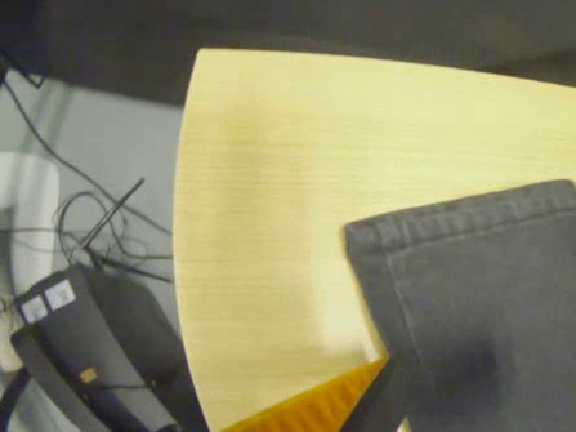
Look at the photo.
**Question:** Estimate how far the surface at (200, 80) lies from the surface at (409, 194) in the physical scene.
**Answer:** roughly 163 mm

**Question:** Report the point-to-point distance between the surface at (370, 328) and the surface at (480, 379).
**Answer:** 74 mm

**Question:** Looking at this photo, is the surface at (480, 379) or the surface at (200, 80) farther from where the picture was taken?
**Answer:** That would be the surface at (200, 80).

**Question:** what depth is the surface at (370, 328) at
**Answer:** Around 218 mm.

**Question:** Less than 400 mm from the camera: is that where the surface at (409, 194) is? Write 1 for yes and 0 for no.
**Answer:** 1

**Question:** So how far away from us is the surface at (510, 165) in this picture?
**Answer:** 255 mm from the camera.

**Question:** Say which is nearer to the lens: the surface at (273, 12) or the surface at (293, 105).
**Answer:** That's the surface at (293, 105).

